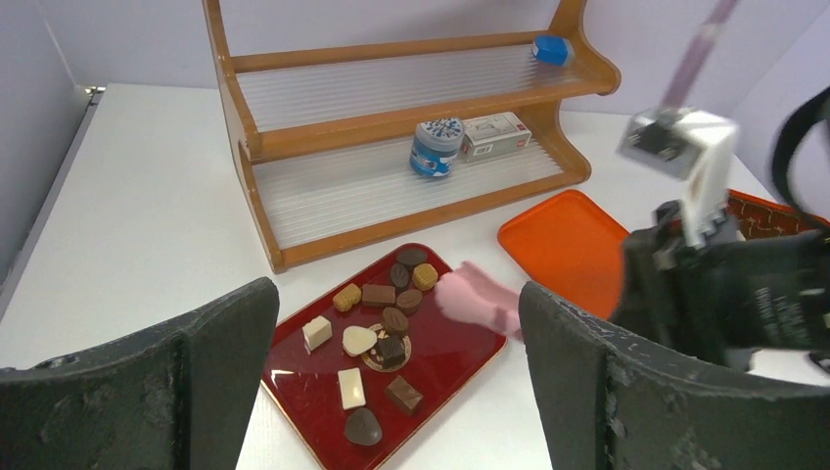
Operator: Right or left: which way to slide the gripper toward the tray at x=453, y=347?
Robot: Right
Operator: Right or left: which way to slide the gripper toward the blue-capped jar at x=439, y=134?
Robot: Right
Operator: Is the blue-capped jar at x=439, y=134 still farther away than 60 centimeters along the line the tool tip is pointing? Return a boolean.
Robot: False
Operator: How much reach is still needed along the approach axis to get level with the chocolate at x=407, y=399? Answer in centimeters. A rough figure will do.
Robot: 5 centimeters
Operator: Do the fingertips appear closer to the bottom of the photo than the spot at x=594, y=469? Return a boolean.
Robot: False
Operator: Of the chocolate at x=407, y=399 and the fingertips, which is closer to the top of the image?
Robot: The fingertips
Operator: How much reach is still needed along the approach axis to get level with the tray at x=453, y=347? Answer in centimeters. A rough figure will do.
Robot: 12 centimeters
